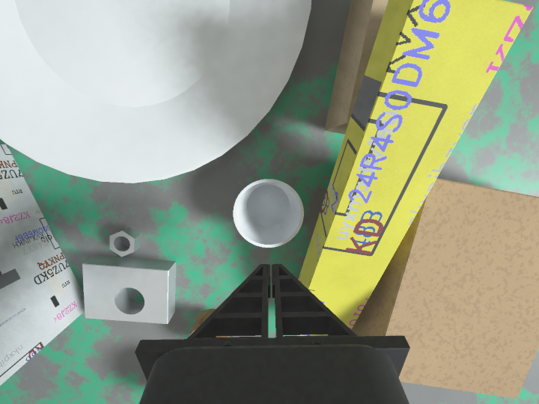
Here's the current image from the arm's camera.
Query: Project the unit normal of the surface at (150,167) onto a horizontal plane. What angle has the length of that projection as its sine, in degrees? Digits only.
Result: 23
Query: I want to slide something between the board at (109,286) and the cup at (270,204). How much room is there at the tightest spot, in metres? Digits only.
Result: 0.070
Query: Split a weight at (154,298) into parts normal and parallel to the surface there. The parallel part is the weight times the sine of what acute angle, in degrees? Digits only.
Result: 0
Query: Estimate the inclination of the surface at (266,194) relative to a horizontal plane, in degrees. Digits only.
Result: 0
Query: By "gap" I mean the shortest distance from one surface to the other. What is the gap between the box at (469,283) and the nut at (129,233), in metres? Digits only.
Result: 0.186
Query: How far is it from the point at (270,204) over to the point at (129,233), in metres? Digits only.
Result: 0.114
